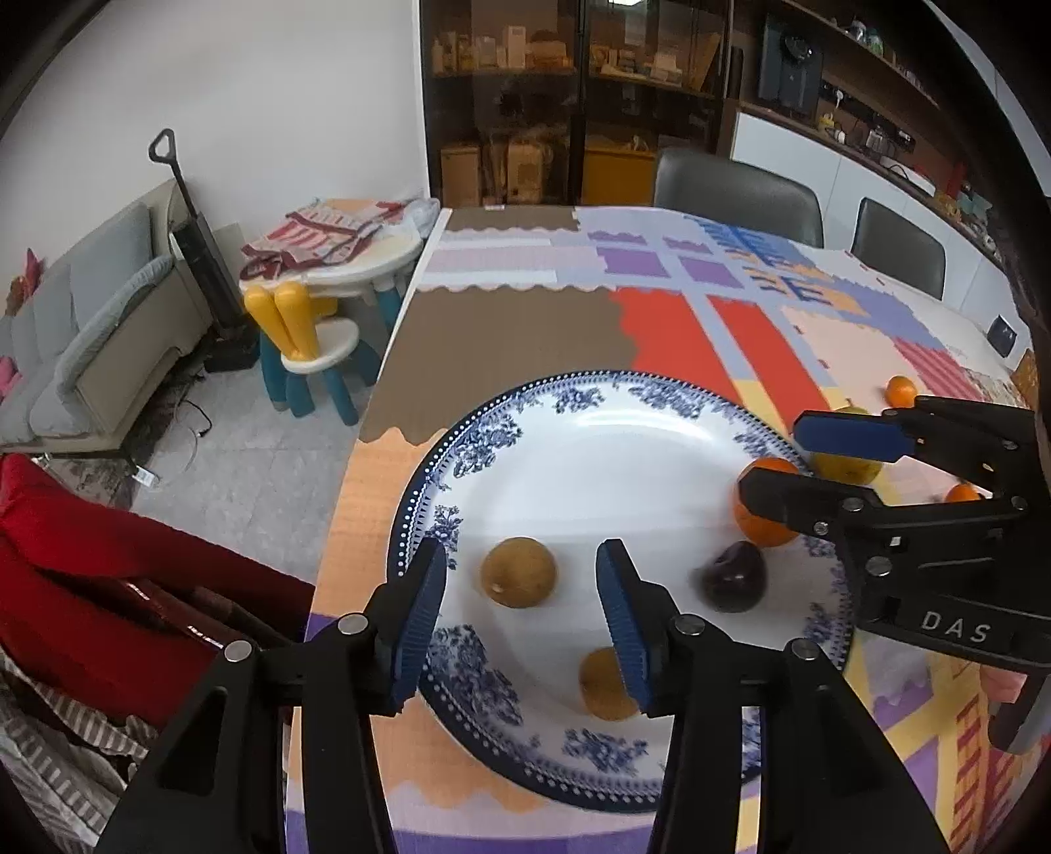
From this photo, how wide is the small brown round fruit at (519, 573)? [inches] No need to be exact. Number only.
1
